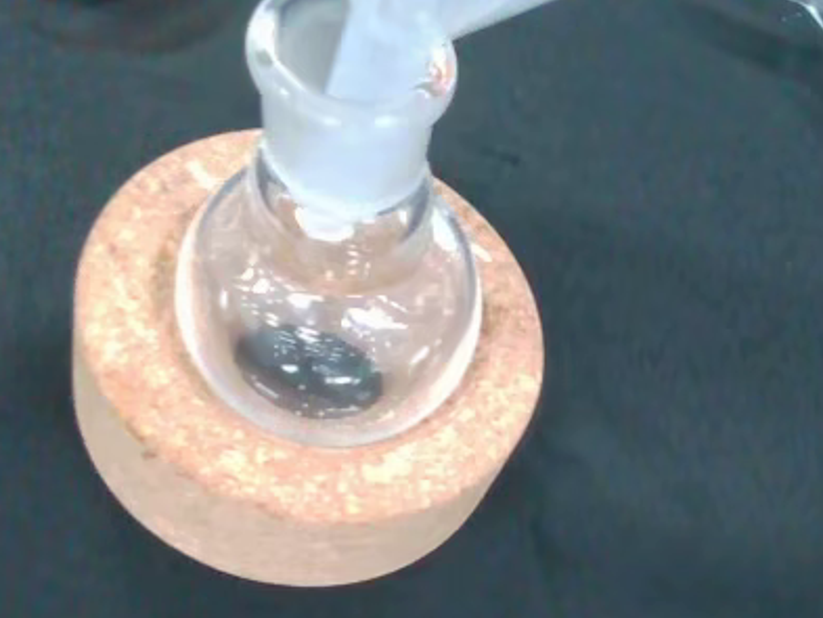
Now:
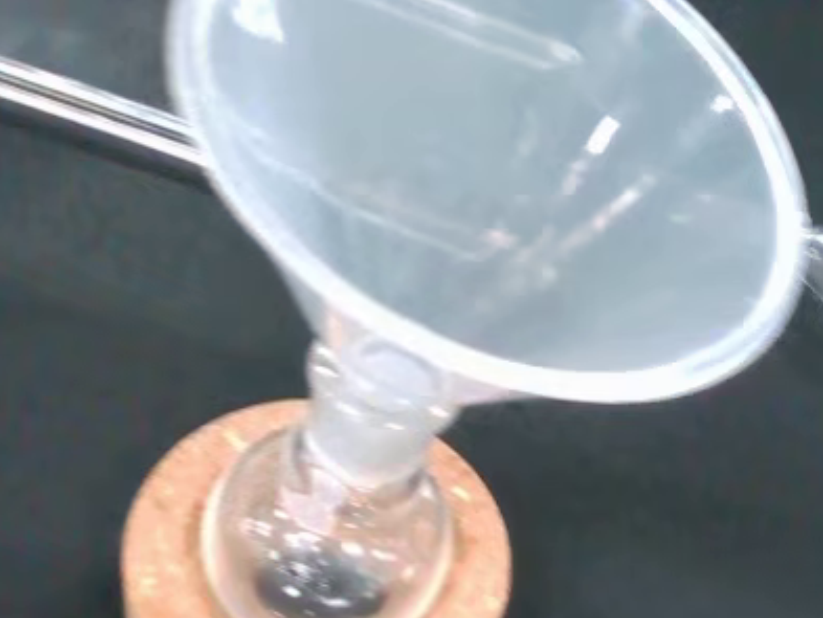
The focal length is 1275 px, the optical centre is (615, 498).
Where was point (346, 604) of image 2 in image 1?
[354, 381]
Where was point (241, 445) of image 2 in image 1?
[210, 181]
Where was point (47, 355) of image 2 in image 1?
out of view
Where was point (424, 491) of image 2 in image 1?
[454, 240]
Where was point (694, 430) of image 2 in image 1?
[711, 196]
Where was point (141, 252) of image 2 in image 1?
out of view
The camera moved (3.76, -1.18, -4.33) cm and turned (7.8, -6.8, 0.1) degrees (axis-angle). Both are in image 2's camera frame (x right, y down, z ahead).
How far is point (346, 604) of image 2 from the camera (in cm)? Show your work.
In image 1: (354, 381)
Lens distortion: small
Without the rotation = (354, 381) rotated by (-7.8, 6.8, -0.1) degrees = (509, 556)
Parallax in x = 509 − 346 = 163 px
Pixels from centre = 509 − 615 = -106 px
Depth = (focal length × move right − pixels from centre × move ahead) / parallax = (1275 × 3.76 − (-106) × (-4.33)) / 163 = (4794 − 458.98) / 163 = 4335.02 / 163 = 26.6 cm
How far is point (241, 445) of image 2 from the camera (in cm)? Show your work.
In image 1: (210, 181)
Lens distortion: small
Without the rotation = (210, 181) rotated by (-7.8, 6.8, -0.1) degrees = (378, 368)
Parallax in x = 378 − 241 = 137 px
Pixels from centre = 378 − 615 = -237 px
Depth = (focal length × move right − pixels from centre × move ahead) / parallax = (1275 × 3.76 − (-237) × (-4.33)) / 137 = (4794 − 1026.21) / 137 = 3767.79 / 137 = 27.5 cm
